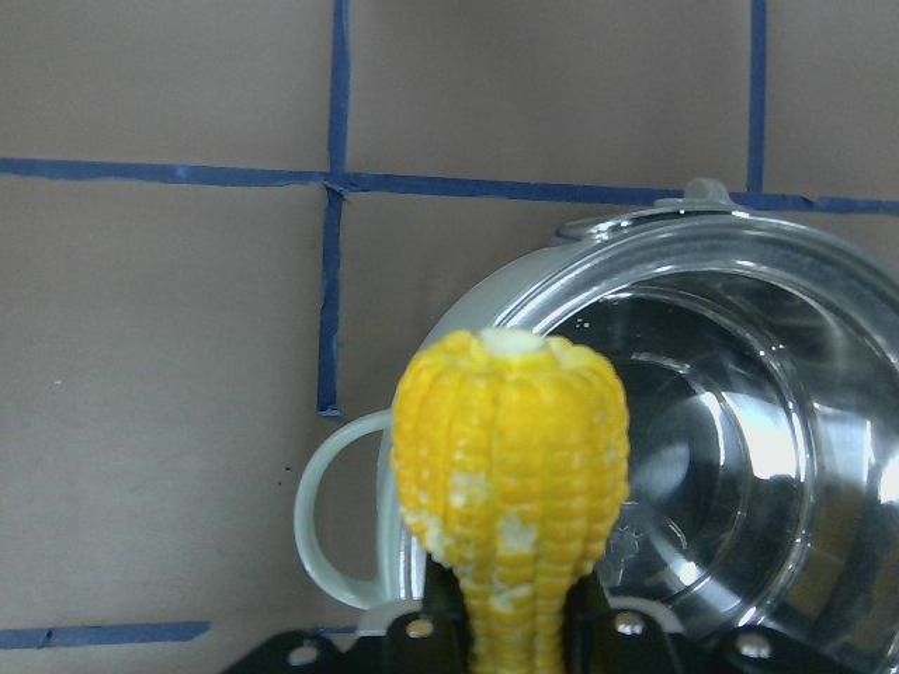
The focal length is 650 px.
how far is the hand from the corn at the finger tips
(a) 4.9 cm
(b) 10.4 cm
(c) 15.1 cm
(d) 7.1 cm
(a)
